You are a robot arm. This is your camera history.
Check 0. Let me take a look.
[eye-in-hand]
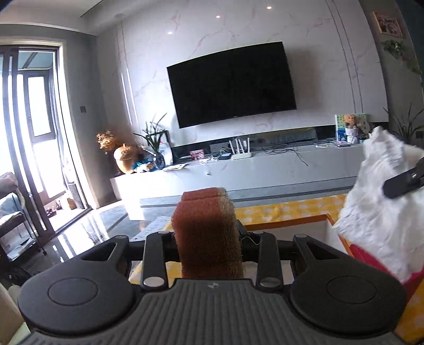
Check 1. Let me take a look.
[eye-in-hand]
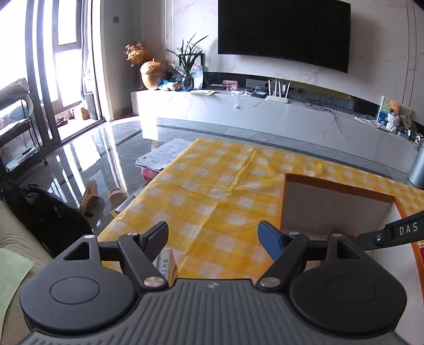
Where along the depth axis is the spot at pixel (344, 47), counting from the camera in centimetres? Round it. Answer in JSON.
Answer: {"answer_cm": 110}
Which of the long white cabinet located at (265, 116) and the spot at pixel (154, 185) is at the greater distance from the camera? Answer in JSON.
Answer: {"answer": "long white cabinet located at (265, 116)"}
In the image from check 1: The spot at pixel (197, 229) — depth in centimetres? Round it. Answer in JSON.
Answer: {"answer_cm": 34}
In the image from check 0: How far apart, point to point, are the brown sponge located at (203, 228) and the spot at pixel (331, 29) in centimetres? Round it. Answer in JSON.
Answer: {"answer_cm": 236}
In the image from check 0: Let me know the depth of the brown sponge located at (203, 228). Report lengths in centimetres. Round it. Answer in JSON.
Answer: {"answer_cm": 9}
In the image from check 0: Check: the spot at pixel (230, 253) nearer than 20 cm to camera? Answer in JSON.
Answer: {"answer": true}
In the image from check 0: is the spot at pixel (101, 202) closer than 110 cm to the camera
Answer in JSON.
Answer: {"answer": false}
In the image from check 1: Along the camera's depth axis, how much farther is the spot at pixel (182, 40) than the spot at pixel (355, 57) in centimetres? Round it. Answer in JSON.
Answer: {"answer_cm": 56}
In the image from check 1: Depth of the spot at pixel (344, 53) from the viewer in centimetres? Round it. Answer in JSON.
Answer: {"answer_cm": 113}
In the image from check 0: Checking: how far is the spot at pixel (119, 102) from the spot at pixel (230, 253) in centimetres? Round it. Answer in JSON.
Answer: {"answer_cm": 259}
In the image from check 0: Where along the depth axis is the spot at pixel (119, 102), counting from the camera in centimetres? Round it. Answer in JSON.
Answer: {"answer_cm": 218}
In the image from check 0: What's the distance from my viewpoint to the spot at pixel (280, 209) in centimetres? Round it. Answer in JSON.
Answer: {"answer_cm": 62}
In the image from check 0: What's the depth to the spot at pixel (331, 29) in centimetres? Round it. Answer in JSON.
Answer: {"answer_cm": 134}
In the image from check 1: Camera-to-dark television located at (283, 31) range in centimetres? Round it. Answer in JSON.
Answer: {"answer_cm": 127}
